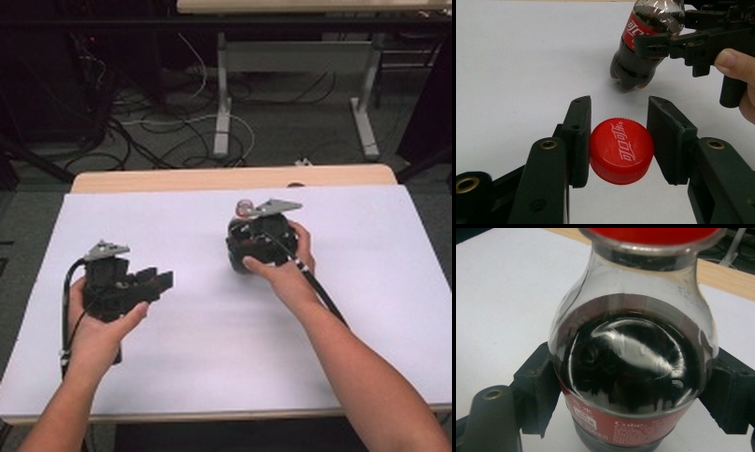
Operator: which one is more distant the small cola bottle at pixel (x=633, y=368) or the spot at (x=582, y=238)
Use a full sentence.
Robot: When the small cola bottle at pixel (x=633, y=368) and the spot at (x=582, y=238) are compared by camera distance, the farther is the spot at (x=582, y=238).
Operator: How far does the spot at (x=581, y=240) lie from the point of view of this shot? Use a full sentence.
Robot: From the lens, the spot at (x=581, y=240) is about 36.3 centimeters away.
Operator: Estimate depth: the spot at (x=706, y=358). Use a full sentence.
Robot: The z-distance from the camera to the spot at (x=706, y=358) is 7.2 centimeters.
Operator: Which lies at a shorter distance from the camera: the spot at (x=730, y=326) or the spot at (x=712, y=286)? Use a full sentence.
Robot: Comparing how far the spot at (x=730, y=326) and the spot at (x=712, y=286) are from the camera, the nearer is the spot at (x=730, y=326).
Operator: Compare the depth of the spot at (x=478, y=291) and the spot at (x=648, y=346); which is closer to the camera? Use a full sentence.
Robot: Depth-wise, of the spot at (x=478, y=291) and the spot at (x=648, y=346), the nearer is the spot at (x=648, y=346).
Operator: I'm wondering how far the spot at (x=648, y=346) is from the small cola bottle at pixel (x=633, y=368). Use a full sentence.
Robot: In the real scene, the small cola bottle at pixel (x=633, y=368) and the spot at (x=648, y=346) are separated by 0.8 centimeters, point to point.
